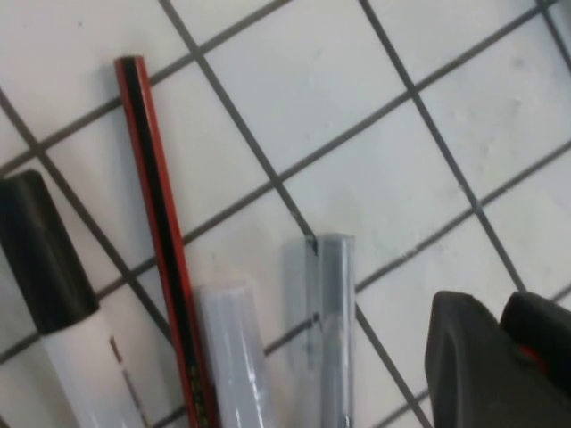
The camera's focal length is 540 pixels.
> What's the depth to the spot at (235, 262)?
14.9cm
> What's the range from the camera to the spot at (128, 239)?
14.4cm
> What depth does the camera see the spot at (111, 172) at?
14.1cm
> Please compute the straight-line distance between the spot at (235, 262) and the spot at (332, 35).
6.8cm
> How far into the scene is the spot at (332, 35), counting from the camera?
14.9cm
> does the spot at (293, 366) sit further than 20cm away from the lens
no
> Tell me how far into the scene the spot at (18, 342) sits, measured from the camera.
14.0cm
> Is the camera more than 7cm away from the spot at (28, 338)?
yes
